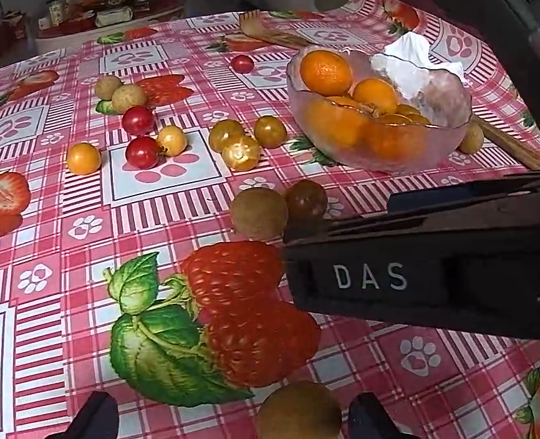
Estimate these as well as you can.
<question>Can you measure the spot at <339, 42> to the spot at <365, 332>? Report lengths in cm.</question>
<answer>40.7 cm.</answer>
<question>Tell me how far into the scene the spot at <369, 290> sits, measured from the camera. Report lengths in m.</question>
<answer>0.084 m.</answer>
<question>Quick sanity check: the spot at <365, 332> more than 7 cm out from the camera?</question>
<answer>Yes.</answer>
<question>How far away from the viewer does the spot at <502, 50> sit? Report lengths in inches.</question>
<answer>2.2 in.</answer>
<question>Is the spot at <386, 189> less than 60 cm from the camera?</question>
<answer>Yes.</answer>
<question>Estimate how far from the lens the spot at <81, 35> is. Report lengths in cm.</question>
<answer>135.1 cm.</answer>
